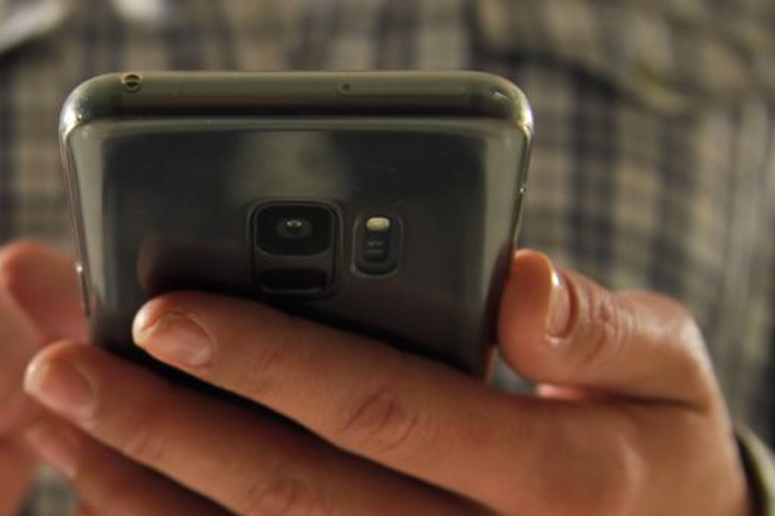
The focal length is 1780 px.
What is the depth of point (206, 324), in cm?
27.9
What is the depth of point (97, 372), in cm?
30.2
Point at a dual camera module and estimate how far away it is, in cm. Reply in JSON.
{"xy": [316, 247], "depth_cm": 28.0}
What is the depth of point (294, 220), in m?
0.278
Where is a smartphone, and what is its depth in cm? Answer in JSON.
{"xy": [301, 199], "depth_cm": 27.4}
